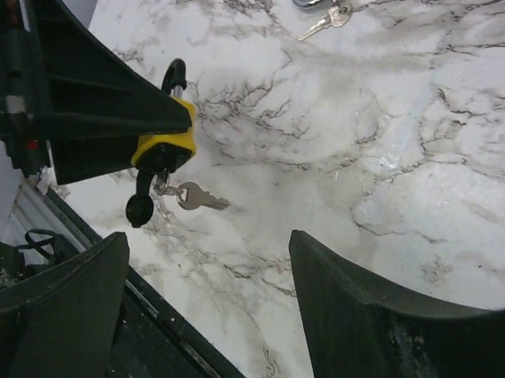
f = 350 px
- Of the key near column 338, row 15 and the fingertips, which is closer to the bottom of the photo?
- the fingertips
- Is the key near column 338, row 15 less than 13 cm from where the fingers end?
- no
